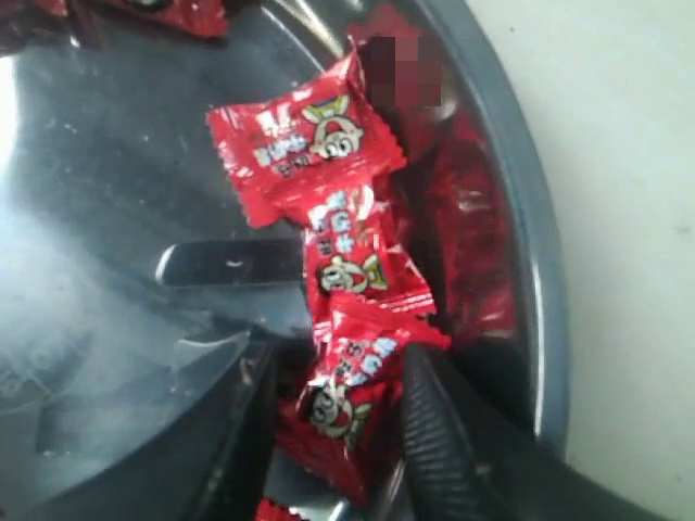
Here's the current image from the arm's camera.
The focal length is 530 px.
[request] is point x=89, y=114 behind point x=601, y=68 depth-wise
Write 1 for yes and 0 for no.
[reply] 0
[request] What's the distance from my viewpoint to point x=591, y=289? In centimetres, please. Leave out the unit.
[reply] 14.4
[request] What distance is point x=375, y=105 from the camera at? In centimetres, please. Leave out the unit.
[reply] 12.2
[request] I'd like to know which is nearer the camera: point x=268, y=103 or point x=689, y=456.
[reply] point x=268, y=103
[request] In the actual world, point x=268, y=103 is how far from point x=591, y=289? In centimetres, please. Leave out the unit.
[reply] 9.7
